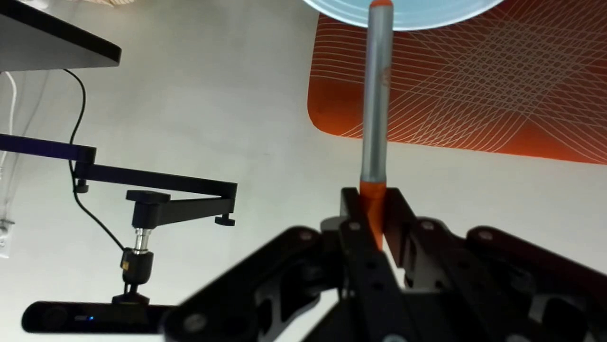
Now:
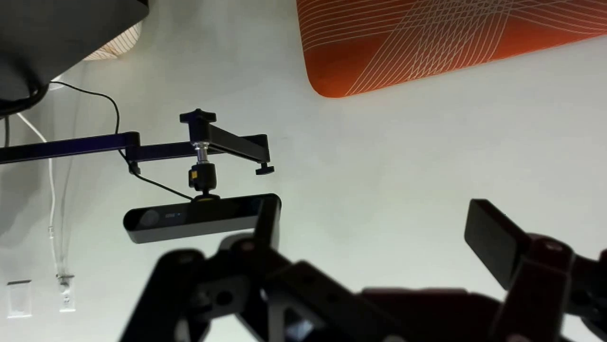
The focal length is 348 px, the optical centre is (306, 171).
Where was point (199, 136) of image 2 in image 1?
[143, 223]
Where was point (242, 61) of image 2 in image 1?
[244, 59]
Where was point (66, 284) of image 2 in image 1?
[5, 229]
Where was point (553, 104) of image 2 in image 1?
[541, 210]
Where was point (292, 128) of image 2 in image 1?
[277, 147]
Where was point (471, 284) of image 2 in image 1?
out of view
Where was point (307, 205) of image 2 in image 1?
[270, 230]
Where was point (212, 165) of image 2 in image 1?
[150, 255]
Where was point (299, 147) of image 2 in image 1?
[278, 170]
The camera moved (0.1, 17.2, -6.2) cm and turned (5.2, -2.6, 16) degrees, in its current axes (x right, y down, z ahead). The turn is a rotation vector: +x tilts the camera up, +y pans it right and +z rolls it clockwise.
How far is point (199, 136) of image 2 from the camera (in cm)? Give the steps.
Same point in image 1: (143, 223)
Lens distortion: small
Corrected for the turn = (143, 223) rotated by (-5.2, 2.6, -16) degrees = (183, 295)
Parallax in y = 295 - 136 = 159 px
Pixels from centre = 295 - 171 = 124 px
Depth = (focal length × move down - pixels from centre × move ahead) / parallax = (348 × 17.2 - 124 × (-6.2)) / 159 = (5985.6 - (-768.8)) / 159 = 6754.4 / 159 = 42.5 cm
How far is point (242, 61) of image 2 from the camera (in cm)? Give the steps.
Same point in image 1: (244, 59)
Lens distortion: small
Corrected for the turn = (244, 59) rotated by (-5.2, 2.6, -16) degrees = (238, 112)
Parallax in y = 112 - 61 = 51 px
Pixels from centre = 112 - 171 = -59 px
Depth = (focal length × move down - pixels from centre × move ahead) / parallax = (348 × 17.2 - (-59) × (-6.2)) / 51 = (5985.6 - 365.8) / 51 = 5619.8 / 51 = 110.2 cm
